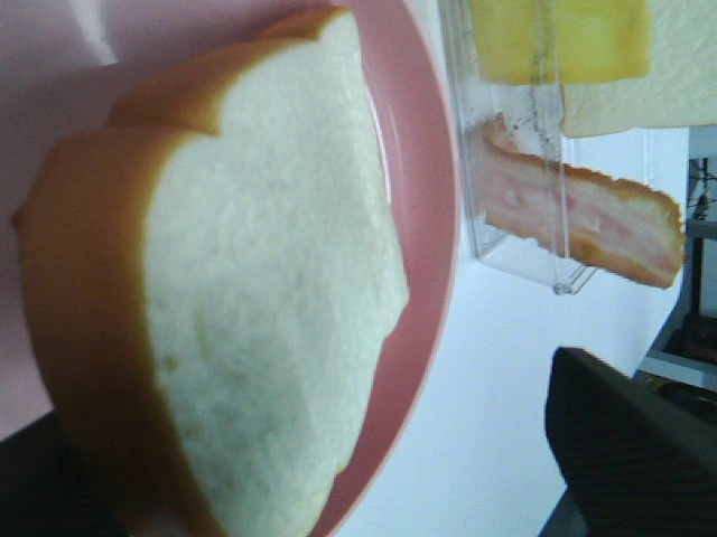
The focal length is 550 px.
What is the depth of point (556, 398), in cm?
11.7
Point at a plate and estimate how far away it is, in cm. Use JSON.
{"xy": [73, 53], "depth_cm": 13.2}
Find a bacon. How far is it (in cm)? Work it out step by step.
Position in the image: (621, 223)
Opposite edges: (482, 164), (682, 257)
Size in the image = sqrt((682 - 482)^2 + (257 - 164)^2) = 221 px
Physical size: about 9.3 cm
Distance from the camera = focal length * physical size / size in the image = 550 * 9.3 / 221 = 23.1 cm
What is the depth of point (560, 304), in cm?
39.0
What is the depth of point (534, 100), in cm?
22.5
